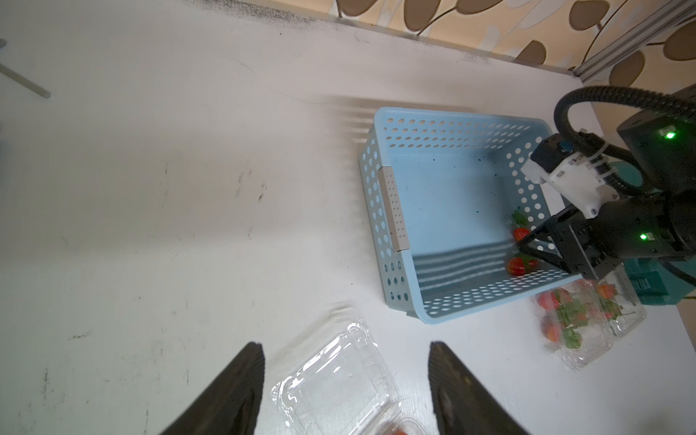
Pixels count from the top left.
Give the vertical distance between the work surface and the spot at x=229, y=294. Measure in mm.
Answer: ~0 mm.
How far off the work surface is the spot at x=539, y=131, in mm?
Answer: ~74 mm.
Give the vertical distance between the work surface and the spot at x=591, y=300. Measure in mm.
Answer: ~37 mm.
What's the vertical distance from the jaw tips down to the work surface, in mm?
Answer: ~178 mm.
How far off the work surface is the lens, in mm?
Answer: ~278 mm.
